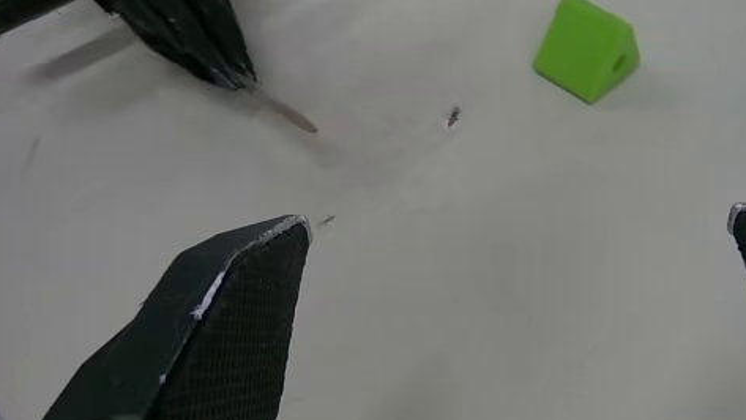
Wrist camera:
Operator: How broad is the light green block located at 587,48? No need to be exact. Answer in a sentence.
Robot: To fit around the light green block located at 587,48, the fingers should spread 0.03 m.
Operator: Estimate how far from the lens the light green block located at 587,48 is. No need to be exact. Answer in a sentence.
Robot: The camera sees the light green block located at 587,48 at a depth of 0.22 m.
